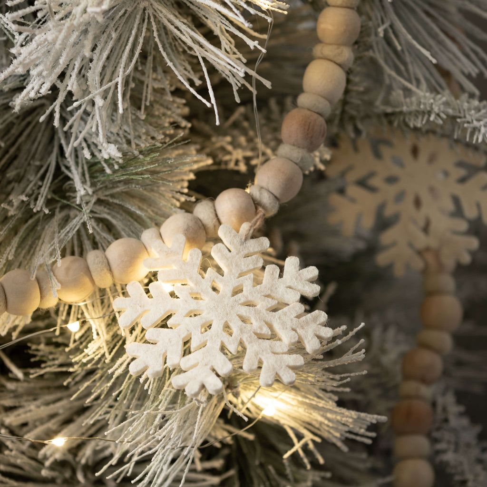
<question>What's the range from the camera to the wood beaded garland seen at (127,260) in centimetres?</question>
<answer>30.4 centimetres</answer>
<question>What's the range from the camera to the cut-out snowflake ornament seen at (222,314) in centimetres?</question>
<answer>28.4 centimetres</answer>
<question>What's the range from the camera to the light tan wooden bead seen at (325,80) in centimetres?</question>
<answer>32.9 centimetres</answer>
